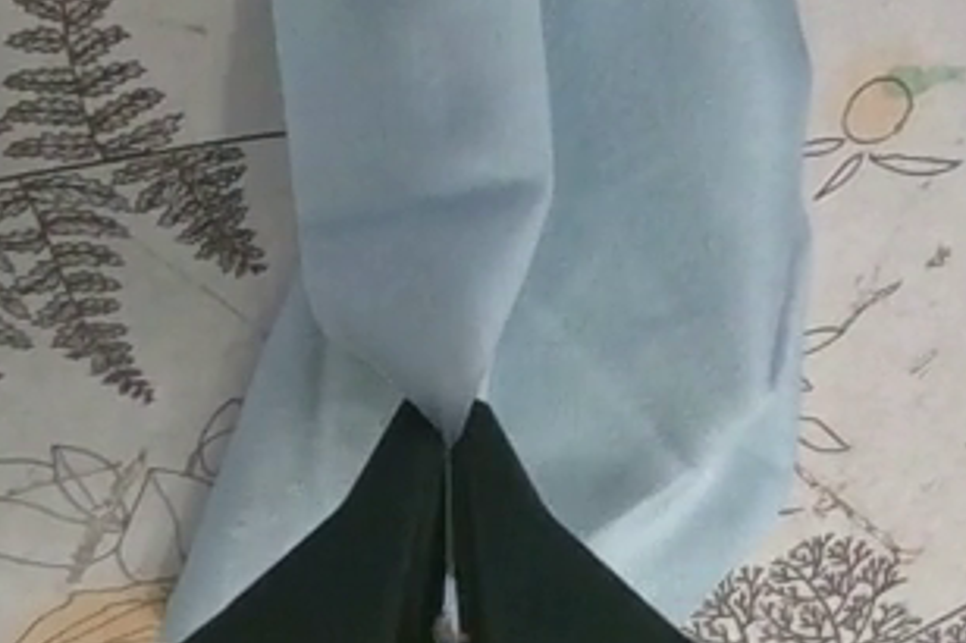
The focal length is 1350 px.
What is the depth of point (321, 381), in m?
0.148
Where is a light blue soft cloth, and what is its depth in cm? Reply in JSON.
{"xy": [537, 23], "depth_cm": 13.3}
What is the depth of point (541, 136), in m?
0.136
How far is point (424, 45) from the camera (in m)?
0.130
